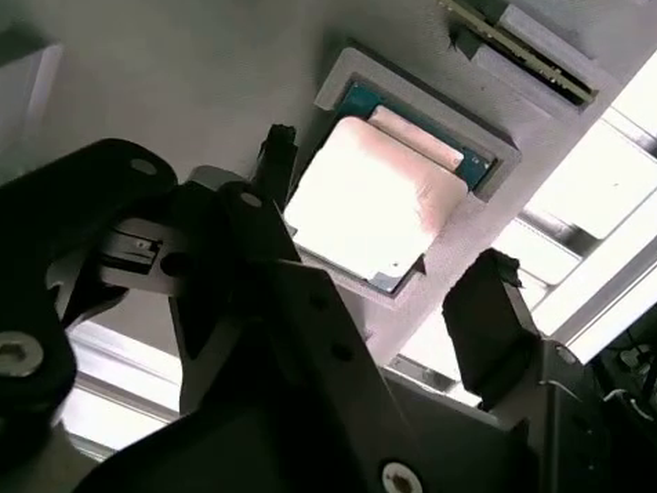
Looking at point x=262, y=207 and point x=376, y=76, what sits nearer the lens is point x=262, y=207.
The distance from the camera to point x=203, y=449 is 0.064 meters.
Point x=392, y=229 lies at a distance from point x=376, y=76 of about 0.045 meters.
